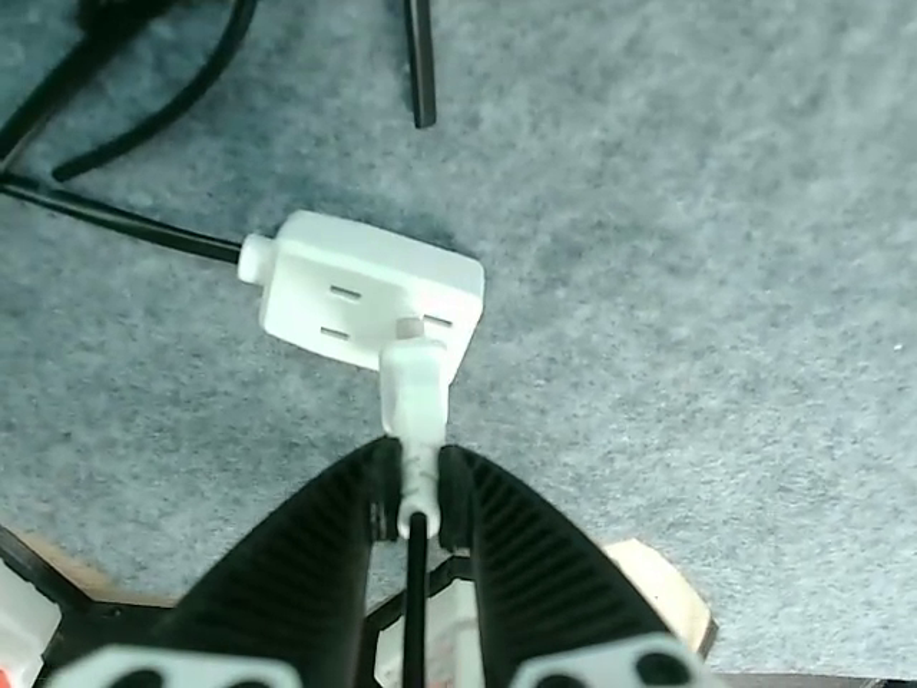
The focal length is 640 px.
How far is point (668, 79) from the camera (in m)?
0.137
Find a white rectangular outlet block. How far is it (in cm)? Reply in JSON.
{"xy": [368, 297], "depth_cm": 14.7}
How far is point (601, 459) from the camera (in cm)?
20.4
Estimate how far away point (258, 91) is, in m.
0.137
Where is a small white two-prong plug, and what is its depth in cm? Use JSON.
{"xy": [413, 384], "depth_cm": 13.3}
